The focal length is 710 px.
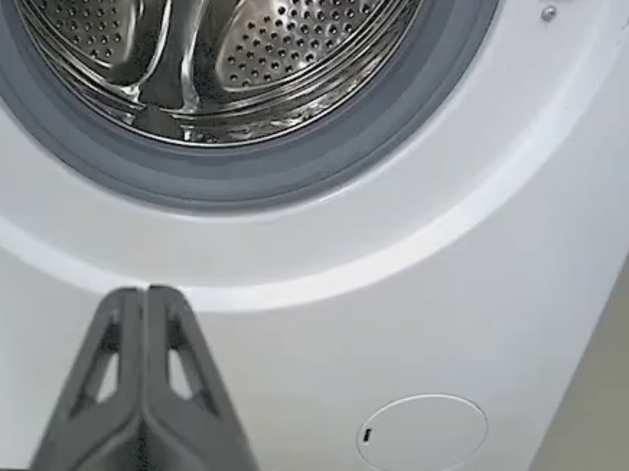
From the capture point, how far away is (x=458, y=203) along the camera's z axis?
0.54 metres

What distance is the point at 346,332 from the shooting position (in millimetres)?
573

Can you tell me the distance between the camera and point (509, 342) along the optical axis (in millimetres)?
598

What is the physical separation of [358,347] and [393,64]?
223 millimetres

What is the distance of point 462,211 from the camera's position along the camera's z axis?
0.54 meters

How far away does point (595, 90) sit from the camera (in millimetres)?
488

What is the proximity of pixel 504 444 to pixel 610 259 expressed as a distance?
20.7 centimetres

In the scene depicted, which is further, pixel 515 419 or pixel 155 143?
pixel 515 419

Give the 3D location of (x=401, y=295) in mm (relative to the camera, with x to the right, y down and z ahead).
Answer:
(63, 47, 559)

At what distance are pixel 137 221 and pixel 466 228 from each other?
23.6 cm

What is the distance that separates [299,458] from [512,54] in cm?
38.6

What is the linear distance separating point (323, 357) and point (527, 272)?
0.17 m

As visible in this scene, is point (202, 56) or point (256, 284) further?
point (202, 56)

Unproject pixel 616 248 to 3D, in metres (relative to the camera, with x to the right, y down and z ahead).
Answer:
(0.211, 0.011, 0.558)

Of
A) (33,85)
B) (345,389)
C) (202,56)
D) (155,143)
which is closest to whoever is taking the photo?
(33,85)

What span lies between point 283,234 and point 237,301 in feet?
0.21

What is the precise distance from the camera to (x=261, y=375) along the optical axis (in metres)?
0.59

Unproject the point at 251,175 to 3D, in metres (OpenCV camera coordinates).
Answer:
(-0.047, -0.043, 0.515)

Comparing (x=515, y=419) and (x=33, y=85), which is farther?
(x=515, y=419)

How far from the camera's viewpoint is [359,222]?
1.765 feet

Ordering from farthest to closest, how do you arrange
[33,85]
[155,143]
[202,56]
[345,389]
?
1. [202,56]
2. [345,389]
3. [155,143]
4. [33,85]

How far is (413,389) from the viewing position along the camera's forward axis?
61.7cm

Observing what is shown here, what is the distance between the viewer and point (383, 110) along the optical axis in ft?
1.63
